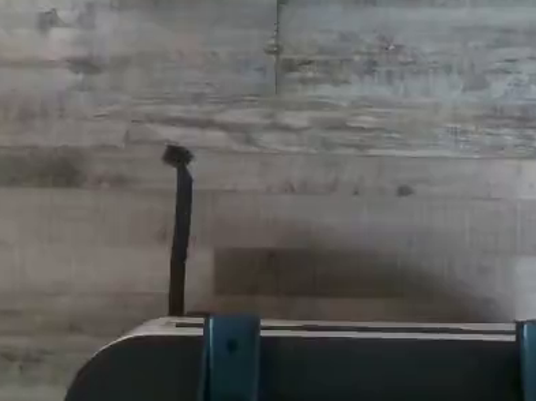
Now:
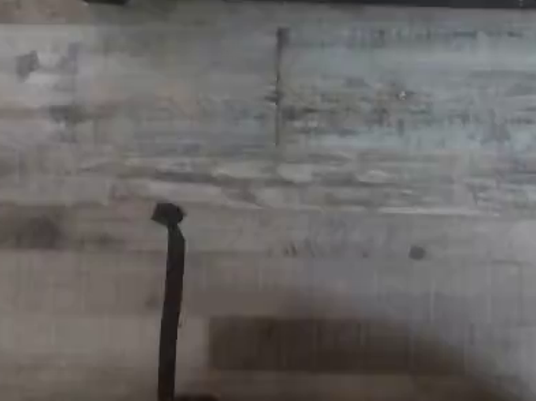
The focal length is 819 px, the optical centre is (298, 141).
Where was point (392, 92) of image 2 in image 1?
[381, 45]
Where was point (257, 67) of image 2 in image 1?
[258, 23]
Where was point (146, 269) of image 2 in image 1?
[158, 206]
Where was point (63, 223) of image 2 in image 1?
[81, 164]
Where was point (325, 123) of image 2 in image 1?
[320, 74]
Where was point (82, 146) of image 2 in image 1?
[99, 95]
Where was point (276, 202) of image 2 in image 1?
[275, 145]
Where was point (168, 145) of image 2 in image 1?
[177, 93]
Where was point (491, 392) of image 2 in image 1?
[469, 315]
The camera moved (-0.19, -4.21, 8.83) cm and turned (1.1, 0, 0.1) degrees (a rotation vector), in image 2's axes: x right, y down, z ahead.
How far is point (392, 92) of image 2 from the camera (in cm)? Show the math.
Same point in image 1: (381, 45)
Lens distortion: small
Without the rotation = (381, 45) rotated by (-1.1, 0, -0.1) degrees = (381, 61)
Parallax in y = 61 − 92 = -31 px
Pixels from centre = 61 − 141 = -80 px
Depth = (focal length × move down − pixels from centre × move ahead) / parallax = (819 × (-4.21) − (-80) × 8.83) / (-31) = (-3447.99 − (-706.4)) / (-31) = -2741.59 / (-31) = 88.4 cm
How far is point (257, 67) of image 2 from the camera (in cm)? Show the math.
Same point in image 1: (258, 23)
Lens distortion: small
Without the rotation = (258, 23) rotated by (-1.1, 0, -0.1) degrees = (258, 39)
Parallax in y = 39 − 67 = -28 px
Pixels from centre = 39 − 141 = -102 px
Depth = (focal length × move down − pixels from centre × move ahead) / parallax = (819 × (-4.21) − (-102) × 8.83) / (-28) = (-3447.99 − (-900.66)) / (-28) = -2547.33 / (-28) = 91.0 cm
